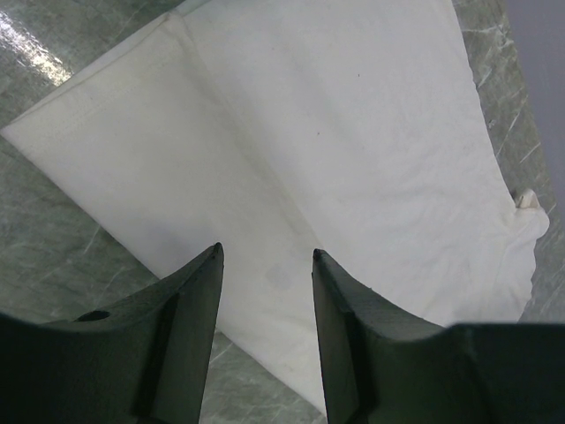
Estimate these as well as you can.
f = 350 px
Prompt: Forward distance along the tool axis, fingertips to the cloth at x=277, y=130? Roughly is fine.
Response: About 14 centimeters

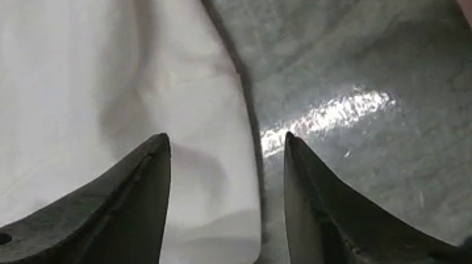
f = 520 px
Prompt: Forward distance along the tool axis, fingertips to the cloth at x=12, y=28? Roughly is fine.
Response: About 9 centimeters

